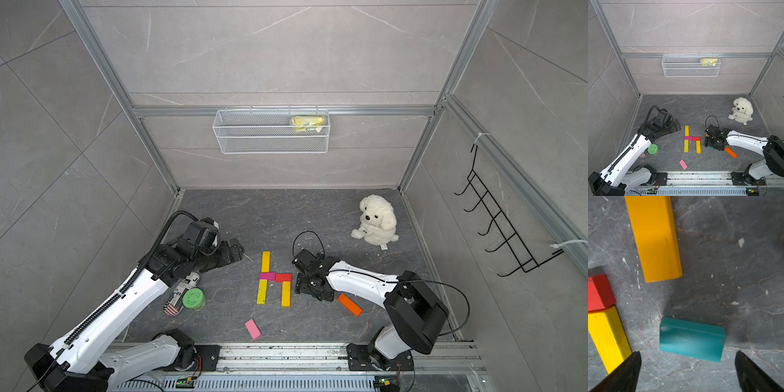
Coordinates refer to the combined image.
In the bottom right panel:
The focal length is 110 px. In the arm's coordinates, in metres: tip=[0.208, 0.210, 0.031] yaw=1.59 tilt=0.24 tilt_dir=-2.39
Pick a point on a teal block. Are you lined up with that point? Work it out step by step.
Teal block: at (690, 339)
Where the gripper would land: (693, 348)
Error right in the image ~ -0.003 m
Error up in the image ~ 0.010 m
Image right, in the arm's axes = (cos(yaw), sin(yaw)) = (cos(1.59), sin(1.59)) = (-0.019, 1.000)
Image up, in the arm's axes = (-sin(yaw), cos(yaw)) = (-1.000, -0.019)
Move = error right * image right + error up * image up = -0.003 * (-0.019, 1.000) + 0.010 * (-1.000, -0.019) = (-0.010, -0.003) m
Goal = tip + move = (0.208, 0.210) + (-0.010, -0.003) = (0.198, 0.207) m
Length of the move = sqrt((-0.010)**2 + (-0.003)**2) = 0.010 m
Lined up (within 0.02 m)? 0.010 < 0.02, so yes
